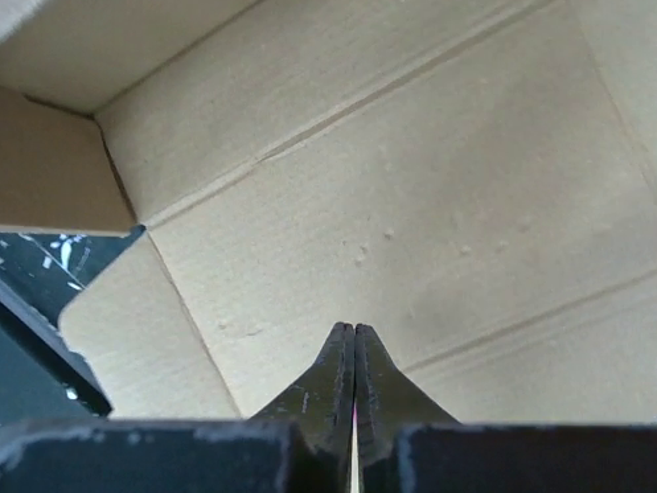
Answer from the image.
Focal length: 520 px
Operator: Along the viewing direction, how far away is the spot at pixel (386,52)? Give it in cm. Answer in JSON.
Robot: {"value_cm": 17.7}
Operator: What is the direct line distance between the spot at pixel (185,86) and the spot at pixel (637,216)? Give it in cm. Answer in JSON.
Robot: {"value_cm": 16.5}
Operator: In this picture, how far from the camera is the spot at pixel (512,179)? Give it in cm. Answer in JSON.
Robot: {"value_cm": 16.9}
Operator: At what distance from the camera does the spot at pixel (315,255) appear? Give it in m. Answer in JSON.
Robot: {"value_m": 0.192}
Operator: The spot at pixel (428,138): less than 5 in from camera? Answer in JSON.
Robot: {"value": false}
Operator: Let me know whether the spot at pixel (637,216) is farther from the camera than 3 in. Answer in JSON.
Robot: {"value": true}
